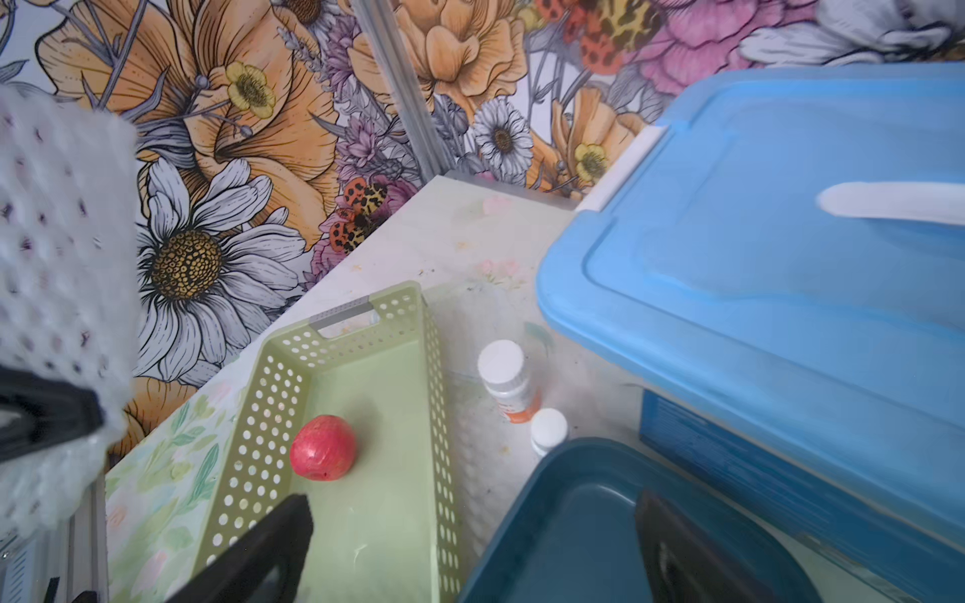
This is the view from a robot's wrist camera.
Looking through the wrist camera, on which side of the gripper would you not find the bare red apple: right or left? Return JSON.
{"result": "right"}
Would the bare red apple survive a crop that discards the right half of the image? Return JSON.
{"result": "yes"}
